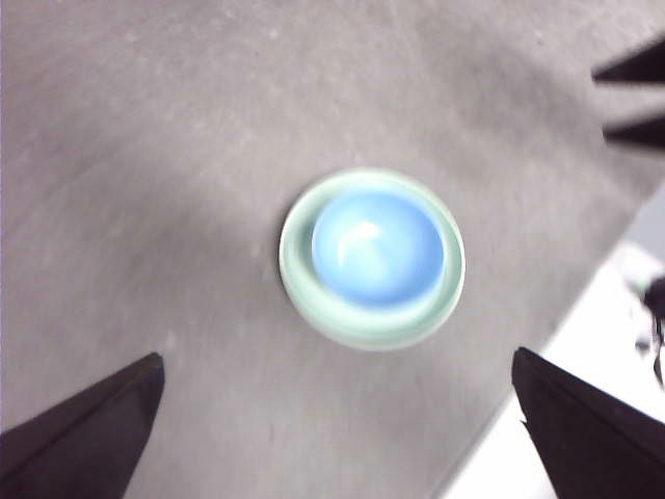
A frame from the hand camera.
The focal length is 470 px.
Operator: What's the depth to the desk at (156,208) (millimetres)? Answer in JSON.
Robot: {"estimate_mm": 521}
Operator: What is the distance between the camera and pixel (277,405) (millimetres)? Answer in JSON.
Robot: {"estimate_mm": 458}
Operator: What distance separates pixel (277,405) from the desk at (156,208) (millimetres)? Answer in JSON.
Robot: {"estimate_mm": 251}
Operator: What's nearer the camera in this picture, pixel (441,260) or pixel (343,36)? Answer in JSON.
Robot: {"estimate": "pixel (441,260)"}
Operator: Find the real distance, not the image one, between pixel (43,386) and pixel (441,260). I need it in millimetres. Answer in JSON.
Robot: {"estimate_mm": 400}
Operator: For this image, is the camera closer to pixel (472,130) or not, when compared with pixel (43,386)? Answer in JSON.
Robot: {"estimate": false}
Operator: From this vantage point, how far off is pixel (535,64) (millimetres)? Answer in JSON.
Robot: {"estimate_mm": 660}
